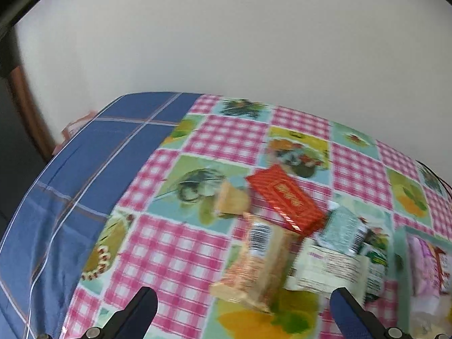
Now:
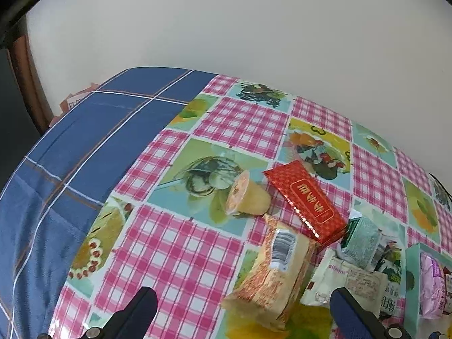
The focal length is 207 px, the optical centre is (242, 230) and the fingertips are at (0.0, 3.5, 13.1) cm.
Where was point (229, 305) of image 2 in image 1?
[218, 292]
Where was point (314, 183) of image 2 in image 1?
[292, 182]
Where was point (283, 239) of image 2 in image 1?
[259, 231]
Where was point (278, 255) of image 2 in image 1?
[255, 244]
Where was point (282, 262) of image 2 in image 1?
[259, 249]
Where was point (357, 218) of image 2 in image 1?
[335, 209]
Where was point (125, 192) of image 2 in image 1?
[127, 205]
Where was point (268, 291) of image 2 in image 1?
[248, 275]
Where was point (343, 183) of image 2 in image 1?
[322, 180]
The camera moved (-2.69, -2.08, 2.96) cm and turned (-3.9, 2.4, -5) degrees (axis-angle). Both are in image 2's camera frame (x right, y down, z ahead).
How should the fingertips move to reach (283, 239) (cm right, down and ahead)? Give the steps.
Same point in image 1: (259, 231)
Lens distortion: small
Without the rotation = (259, 231) rotated by (3.9, -2.4, 5) degrees = (251, 218)
Parallax in x = 251 - 283 = -32 px
Pixels from centre = 251 - 242 = 9 px
Depth = (focal length × move right - pixels from centre × move ahead) / parallax = (207 × (-2.69) - 9 × 2.96) / (-32) = (-556.83 - 26.64) / (-32) = -583.47 / (-32) = 18.2 cm
Right of the camera = (x - centre x) × depth / focal length = (283 - 242) × 18.2 / 207 = 3.6 cm
Down from the camera = (y - centre y) × depth / focal length = (239 - 230) × 18.2 / 207 = 0.8 cm
Offset = (right, down, depth) - fingertips = (3.6, 0.8, 18.2) - (0.0, 3.5, 13.1) = (3.6, -2.7, 5.1) cm
Is that point where the fingertips would close? no
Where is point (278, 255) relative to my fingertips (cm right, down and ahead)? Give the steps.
Same point in image 1: (255, 244)
Lens distortion: small
Without the rotation = (255, 244) rotated by (3.9, -2.4, 5) degrees = (246, 231)
Parallax in x = 246 - 278 = -32 px
Pixels from centre = 246 - 242 = 4 px
Depth = (focal length × move right - pixels from centre × move ahead) / parallax = (207 × (-2.69) - 4 × 2.96) / (-32) = (-556.83 - 11.84) / (-32) = -568.67 / (-32) = 17.8 cm
Right of the camera = (x - centre x) × depth / focal length = (278 - 242) × 17.8 / 207 = 3.1 cm
Down from the camera = (y - centre y) × depth / focal length = (255 - 230) × 17.8 / 207 = 2.1 cm
Offset = (right, down, depth) - fingertips = (3.1, 2.1, 17.8) - (0.0, 3.5, 13.1) = (3.1, -1.4, 4.7) cm
Is that point where the fingertips would close? no
